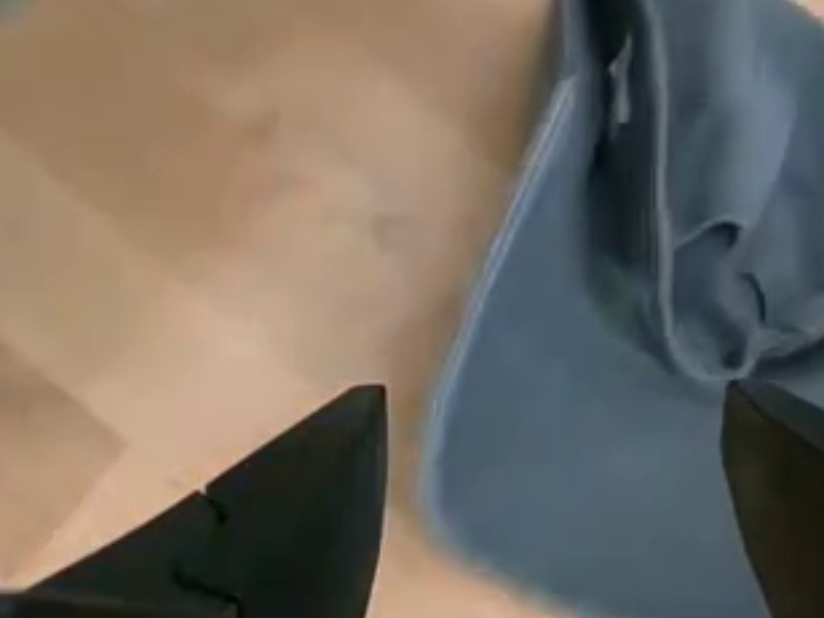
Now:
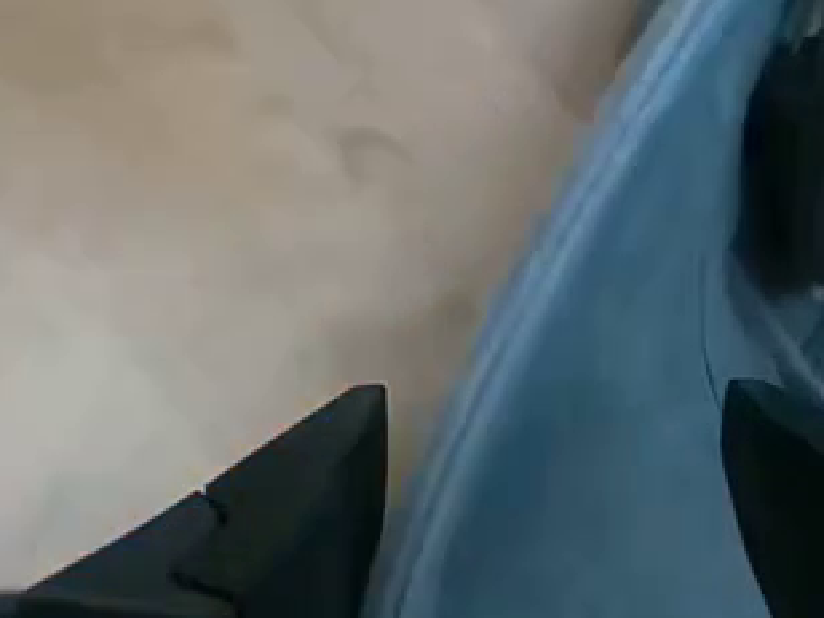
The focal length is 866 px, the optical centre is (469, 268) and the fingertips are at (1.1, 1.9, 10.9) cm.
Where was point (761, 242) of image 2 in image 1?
[611, 239]
